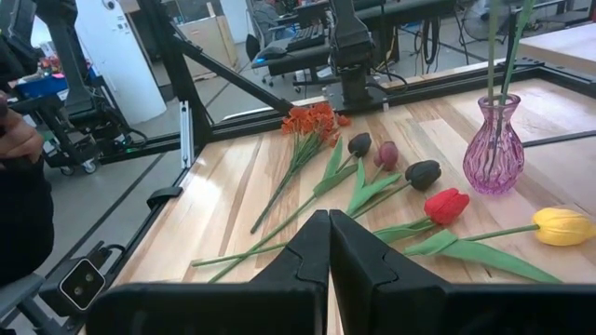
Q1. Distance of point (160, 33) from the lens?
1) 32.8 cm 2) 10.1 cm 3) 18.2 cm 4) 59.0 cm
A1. 4) 59.0 cm

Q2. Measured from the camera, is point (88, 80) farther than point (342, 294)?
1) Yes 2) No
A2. 1) Yes

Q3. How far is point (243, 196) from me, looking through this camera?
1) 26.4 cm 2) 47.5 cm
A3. 2) 47.5 cm

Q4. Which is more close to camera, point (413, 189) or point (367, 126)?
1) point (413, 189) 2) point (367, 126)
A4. 1) point (413, 189)

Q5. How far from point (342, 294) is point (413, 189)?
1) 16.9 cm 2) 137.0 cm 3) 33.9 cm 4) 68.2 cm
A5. 3) 33.9 cm

